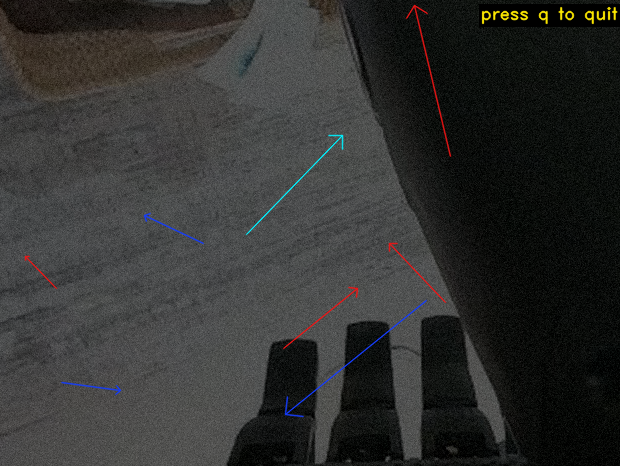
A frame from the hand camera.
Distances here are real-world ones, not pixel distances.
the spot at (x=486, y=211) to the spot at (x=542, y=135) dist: 8 millimetres
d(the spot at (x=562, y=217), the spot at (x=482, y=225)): 8 millimetres
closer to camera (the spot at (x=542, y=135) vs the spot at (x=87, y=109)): the spot at (x=542, y=135)
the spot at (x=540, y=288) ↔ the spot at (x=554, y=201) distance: 7 millimetres
